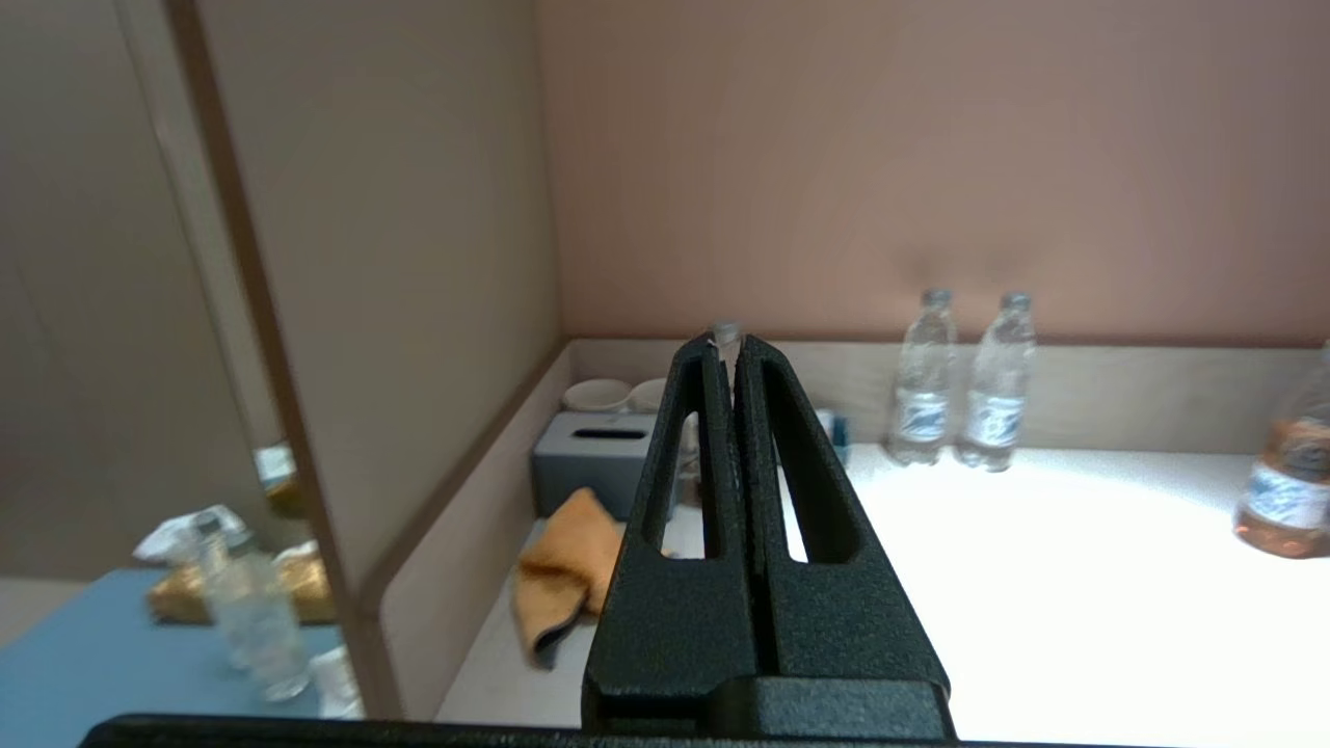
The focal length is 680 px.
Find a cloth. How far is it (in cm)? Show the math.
Position in the image: (567, 556)
Endpoints: (516, 624), (618, 522)
Size in pixels = sqrt((618 - 516)^2 + (624 - 522)^2) = 144 px
True size ≈ 14.4 cm
Depth = focal length * true size / size in pixels = 680 * 14.4 / 144 = 68.0 cm
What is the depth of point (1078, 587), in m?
0.677
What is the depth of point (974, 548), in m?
0.736
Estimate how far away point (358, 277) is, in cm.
45.4
